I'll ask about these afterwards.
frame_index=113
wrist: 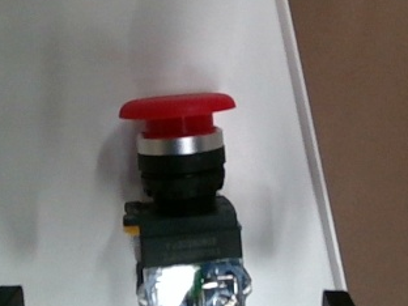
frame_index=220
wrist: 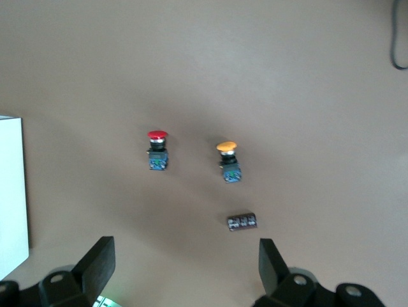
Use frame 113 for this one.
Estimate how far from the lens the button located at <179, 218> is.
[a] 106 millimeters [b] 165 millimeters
[b]
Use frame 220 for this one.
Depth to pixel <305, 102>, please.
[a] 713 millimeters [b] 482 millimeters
[b]
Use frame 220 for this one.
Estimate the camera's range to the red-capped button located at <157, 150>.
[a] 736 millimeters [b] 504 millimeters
[b]
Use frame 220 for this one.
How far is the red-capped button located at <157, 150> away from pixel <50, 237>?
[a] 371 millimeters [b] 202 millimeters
[a]
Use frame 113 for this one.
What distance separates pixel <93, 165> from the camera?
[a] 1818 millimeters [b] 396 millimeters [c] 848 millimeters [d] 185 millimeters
[d]
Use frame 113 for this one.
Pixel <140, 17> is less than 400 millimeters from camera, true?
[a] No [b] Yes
[b]
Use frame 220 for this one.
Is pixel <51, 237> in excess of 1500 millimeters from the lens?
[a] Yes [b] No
[b]
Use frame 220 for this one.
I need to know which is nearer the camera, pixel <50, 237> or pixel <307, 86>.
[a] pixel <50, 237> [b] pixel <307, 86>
[b]
